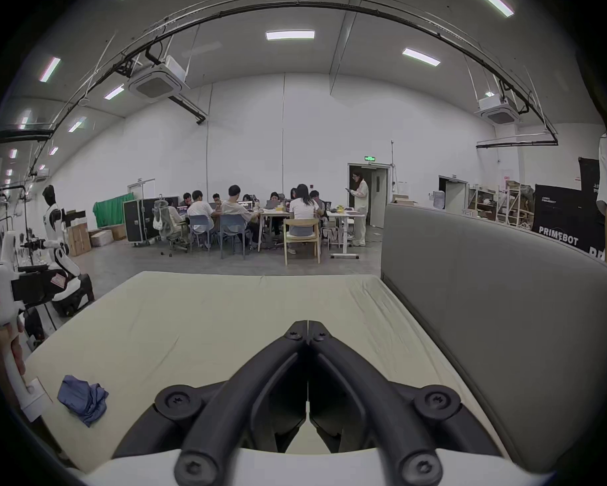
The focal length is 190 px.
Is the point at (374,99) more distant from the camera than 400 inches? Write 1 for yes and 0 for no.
0
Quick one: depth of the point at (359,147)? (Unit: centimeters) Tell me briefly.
The z-distance from the camera to the point at (359,147) is 546.8 centimeters.
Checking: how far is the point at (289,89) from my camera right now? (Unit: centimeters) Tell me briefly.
In camera coordinates, the point at (289,89) has a depth of 489.6 centimeters.
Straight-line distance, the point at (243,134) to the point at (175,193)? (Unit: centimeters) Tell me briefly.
Taking depth into account, the point at (243,134) and the point at (175,193) are 313.6 centimeters apart.
